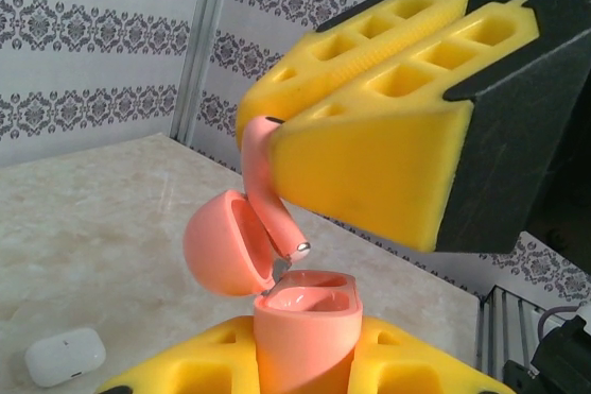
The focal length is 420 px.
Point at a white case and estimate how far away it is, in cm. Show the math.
Pixel: (64, 356)
Opposite edges: (57, 334), (73, 377)
Size in the image = sqrt((73 - 57)^2 + (377 - 334)^2) = 46 px
Physical size ≈ 4.2 cm
Depth = focal length * physical size / size in the image = 420 * 4.2 / 46 = 38.3 cm
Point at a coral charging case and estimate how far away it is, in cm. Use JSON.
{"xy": [306, 353], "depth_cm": 7.3}
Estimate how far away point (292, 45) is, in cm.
80.8
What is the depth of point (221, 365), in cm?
7.0
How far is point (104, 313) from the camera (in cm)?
43.4
